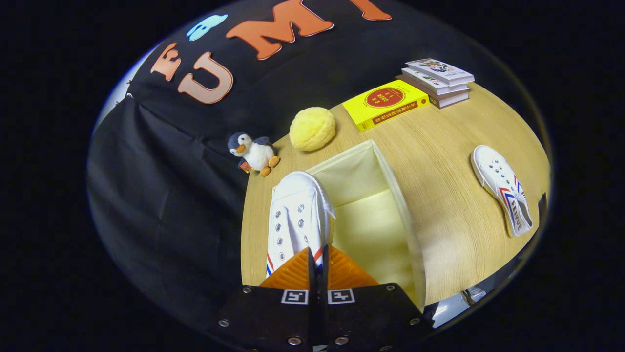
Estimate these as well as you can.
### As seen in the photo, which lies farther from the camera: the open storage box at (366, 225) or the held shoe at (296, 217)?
open storage box

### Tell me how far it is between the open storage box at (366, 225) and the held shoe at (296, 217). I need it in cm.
21.3

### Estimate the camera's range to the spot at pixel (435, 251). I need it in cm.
20.1

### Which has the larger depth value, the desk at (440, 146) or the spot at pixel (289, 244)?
desk at (440, 146)

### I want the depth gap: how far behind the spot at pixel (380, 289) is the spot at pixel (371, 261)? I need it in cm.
20.4

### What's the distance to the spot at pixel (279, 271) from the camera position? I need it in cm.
9.5

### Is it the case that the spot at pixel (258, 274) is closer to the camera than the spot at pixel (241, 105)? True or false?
True.

